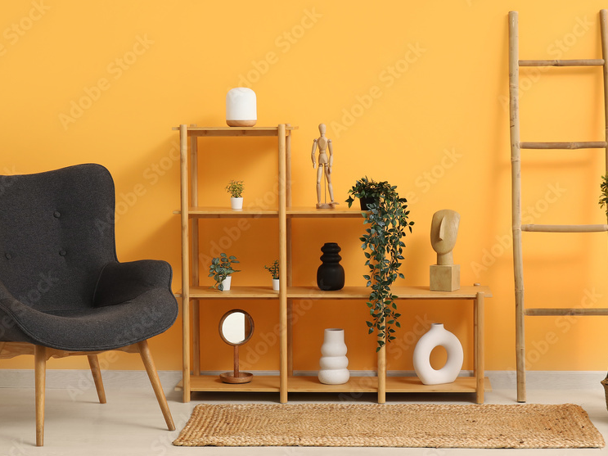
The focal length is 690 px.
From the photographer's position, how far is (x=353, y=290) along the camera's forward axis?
10.1ft

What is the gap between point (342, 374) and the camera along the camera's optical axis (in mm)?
3040

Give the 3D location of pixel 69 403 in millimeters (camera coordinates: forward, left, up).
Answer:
(3020, 1008, -754)

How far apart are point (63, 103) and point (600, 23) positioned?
2494 mm

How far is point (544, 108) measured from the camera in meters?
3.14

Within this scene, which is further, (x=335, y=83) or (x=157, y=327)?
(x=335, y=83)

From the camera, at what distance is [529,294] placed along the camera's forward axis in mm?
3177

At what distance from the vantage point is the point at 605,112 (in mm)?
3078

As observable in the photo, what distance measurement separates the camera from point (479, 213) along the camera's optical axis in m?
3.19

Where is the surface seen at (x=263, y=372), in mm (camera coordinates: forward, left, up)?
(3286, 193, -680)

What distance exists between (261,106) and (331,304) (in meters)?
0.98

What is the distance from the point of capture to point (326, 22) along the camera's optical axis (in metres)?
3.18

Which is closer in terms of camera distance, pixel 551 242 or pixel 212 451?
pixel 212 451

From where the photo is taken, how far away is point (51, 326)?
2382mm

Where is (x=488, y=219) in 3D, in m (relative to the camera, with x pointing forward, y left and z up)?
(3.19, -0.86, 0.04)

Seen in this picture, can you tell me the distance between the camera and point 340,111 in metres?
3.19

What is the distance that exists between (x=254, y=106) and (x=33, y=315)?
124cm

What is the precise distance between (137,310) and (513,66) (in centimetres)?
192

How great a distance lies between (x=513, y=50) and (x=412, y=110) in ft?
1.70

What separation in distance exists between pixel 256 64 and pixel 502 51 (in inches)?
44.4

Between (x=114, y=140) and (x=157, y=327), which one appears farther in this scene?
(x=114, y=140)
